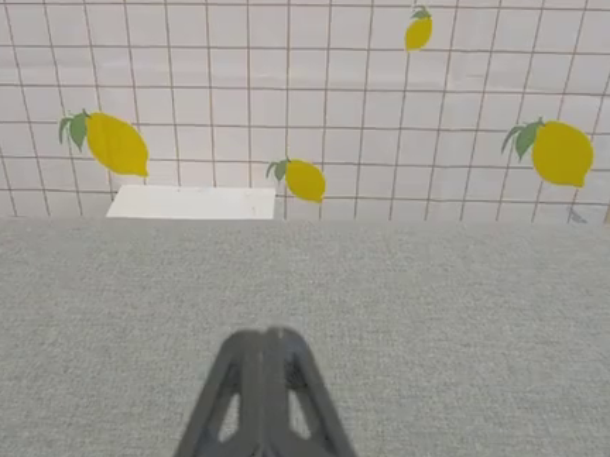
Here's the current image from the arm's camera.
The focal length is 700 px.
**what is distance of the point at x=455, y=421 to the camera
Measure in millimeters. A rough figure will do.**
~296 mm.

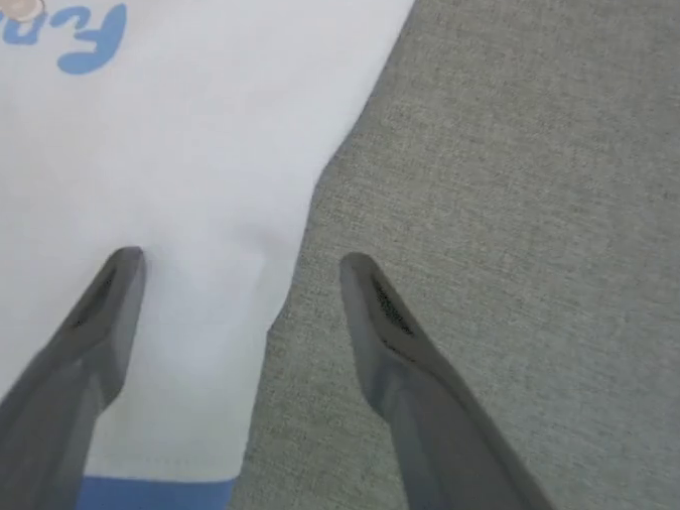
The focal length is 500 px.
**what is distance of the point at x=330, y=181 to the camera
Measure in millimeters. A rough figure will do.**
~156 mm.

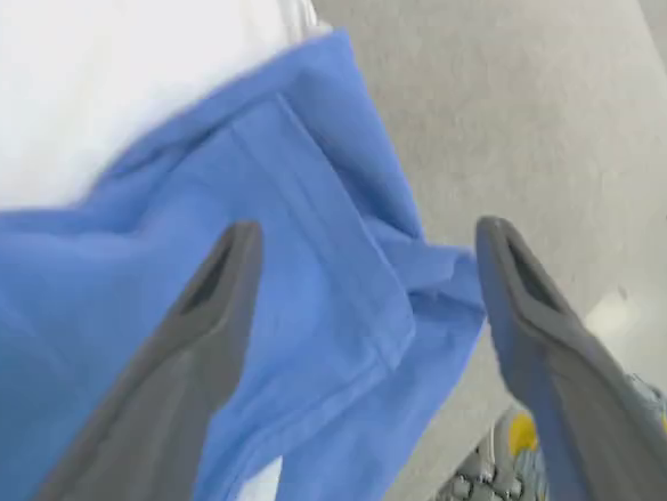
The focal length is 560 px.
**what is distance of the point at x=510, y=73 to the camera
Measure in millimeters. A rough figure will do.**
~330 mm.

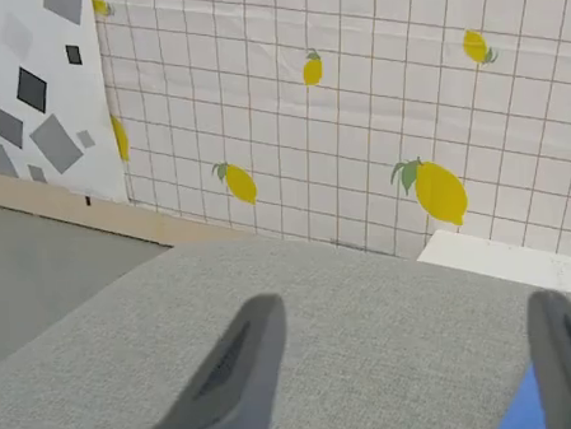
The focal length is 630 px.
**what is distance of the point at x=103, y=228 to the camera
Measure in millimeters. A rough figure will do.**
~1334 mm.

